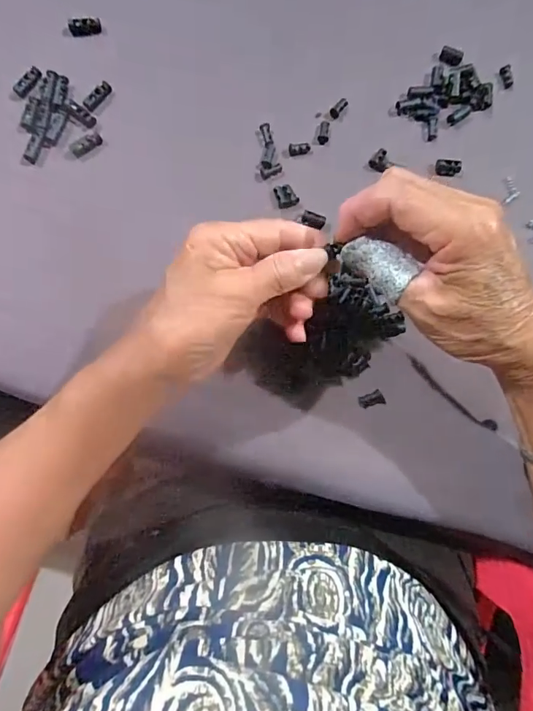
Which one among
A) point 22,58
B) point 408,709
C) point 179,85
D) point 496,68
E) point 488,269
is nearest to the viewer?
point 488,269

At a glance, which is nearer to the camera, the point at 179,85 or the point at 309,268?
the point at 309,268

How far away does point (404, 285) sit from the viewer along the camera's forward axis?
22.4 cm

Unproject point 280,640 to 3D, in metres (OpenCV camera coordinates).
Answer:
(0.008, 0.162, 0.246)

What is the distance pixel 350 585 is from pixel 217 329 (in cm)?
19.4

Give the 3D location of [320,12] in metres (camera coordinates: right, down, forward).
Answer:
(0.076, -0.485, 0.613)

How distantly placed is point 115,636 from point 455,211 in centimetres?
32.2

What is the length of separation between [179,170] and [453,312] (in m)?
0.572

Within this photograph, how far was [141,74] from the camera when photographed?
1.931 feet

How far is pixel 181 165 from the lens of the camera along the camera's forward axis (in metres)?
0.668

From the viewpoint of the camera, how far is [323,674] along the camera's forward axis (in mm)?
240

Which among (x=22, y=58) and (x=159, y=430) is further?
(x=22, y=58)

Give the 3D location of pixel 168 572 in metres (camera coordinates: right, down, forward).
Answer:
(-0.069, 0.152, 0.304)

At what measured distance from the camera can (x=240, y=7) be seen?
597 mm

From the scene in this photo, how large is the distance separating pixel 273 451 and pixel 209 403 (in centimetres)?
5.7

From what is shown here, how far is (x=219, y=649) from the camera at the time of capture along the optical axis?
0.795 ft

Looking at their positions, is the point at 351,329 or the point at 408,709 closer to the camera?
the point at 408,709

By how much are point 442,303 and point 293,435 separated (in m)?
0.145

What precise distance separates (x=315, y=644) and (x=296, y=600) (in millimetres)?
33

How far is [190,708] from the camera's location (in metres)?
0.197

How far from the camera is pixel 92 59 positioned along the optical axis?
1.791 feet

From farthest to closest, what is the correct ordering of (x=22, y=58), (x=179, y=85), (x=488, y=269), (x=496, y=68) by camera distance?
(x=179, y=85), (x=496, y=68), (x=22, y=58), (x=488, y=269)

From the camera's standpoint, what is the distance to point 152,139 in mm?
628
